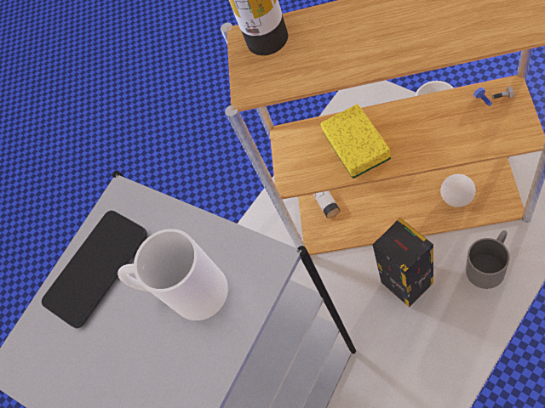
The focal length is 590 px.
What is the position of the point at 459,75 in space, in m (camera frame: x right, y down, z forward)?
(0.685, -0.473, 2.168)

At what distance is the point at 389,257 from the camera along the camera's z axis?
3.250 feet

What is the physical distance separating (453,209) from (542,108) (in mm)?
1049

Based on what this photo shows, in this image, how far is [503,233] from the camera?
3.601 feet

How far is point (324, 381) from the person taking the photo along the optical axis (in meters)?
1.110

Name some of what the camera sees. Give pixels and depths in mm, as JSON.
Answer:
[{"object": "mug", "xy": [170, 267], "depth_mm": 683}, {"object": "box", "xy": [404, 262], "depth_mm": 980}, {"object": "sponge", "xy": [356, 141], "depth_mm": 993}, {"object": "battery", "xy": [327, 204], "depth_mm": 1243}]

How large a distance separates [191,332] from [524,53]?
2.272ft

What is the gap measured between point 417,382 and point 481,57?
614 mm

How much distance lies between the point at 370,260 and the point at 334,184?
10.68 inches

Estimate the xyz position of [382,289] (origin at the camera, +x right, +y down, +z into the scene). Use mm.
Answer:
(219, 170, 1173)

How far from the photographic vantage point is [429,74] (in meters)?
2.200

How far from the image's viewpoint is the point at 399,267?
0.979 metres

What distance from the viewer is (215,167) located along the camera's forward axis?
224.0 centimetres

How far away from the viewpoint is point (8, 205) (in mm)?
2400

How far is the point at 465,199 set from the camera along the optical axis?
3.802ft

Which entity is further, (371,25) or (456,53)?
(371,25)

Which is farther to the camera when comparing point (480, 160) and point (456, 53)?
point (480, 160)

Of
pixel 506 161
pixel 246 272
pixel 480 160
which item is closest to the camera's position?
pixel 246 272
